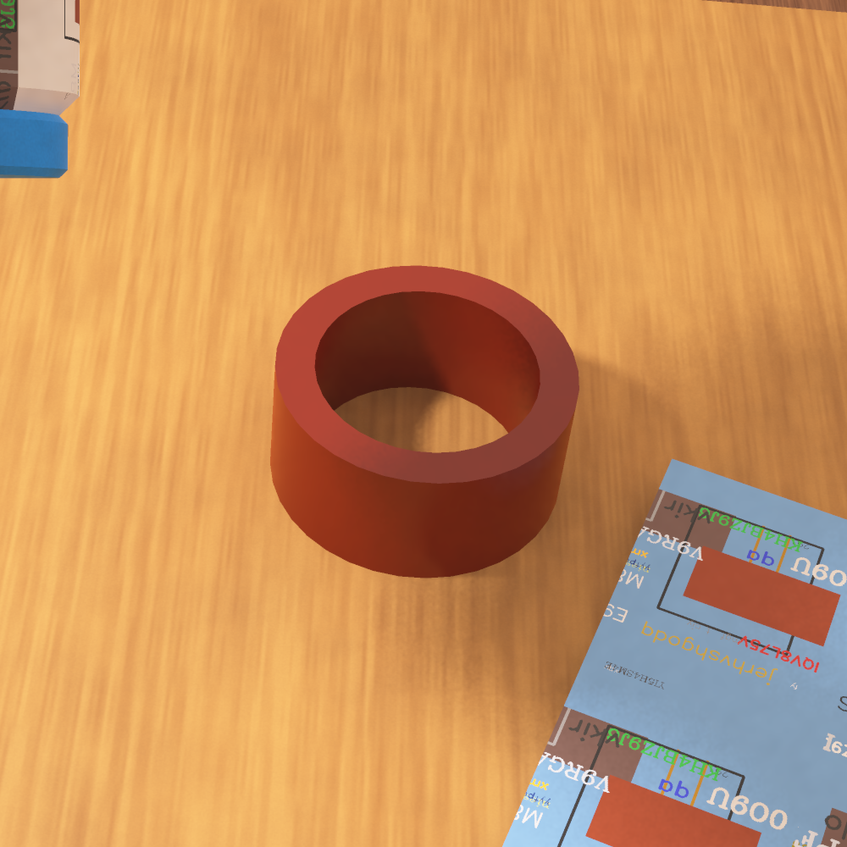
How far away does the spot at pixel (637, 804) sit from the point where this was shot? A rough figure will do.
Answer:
Estimated at 61 cm.
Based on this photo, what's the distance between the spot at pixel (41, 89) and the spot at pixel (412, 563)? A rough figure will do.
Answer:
25 cm
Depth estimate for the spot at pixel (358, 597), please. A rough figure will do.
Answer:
It's roughly 67 cm from the lens.
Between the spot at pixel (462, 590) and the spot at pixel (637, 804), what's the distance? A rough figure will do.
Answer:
Just about 10 cm.
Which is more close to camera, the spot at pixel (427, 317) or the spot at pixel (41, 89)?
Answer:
The spot at pixel (41, 89).
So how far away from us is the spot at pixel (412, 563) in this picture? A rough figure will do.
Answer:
68 cm or so.
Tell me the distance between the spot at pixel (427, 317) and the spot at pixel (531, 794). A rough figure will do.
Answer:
Straight line: 18 cm.
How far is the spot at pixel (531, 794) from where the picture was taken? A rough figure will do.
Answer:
About 61 cm.
